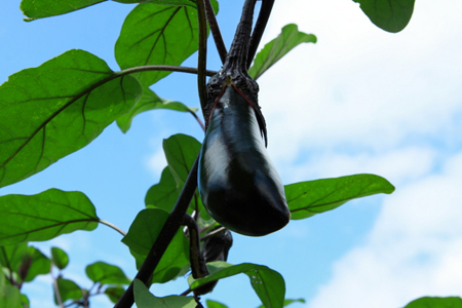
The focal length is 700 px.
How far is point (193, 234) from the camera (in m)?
0.686
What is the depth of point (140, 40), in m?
0.850
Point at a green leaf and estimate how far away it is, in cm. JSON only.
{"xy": [332, 193], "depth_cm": 73.3}
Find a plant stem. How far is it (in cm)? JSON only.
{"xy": [162, 69], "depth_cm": 72.3}
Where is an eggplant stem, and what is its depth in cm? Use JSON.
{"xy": [195, 248], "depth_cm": 69.3}
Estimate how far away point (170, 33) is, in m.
0.852
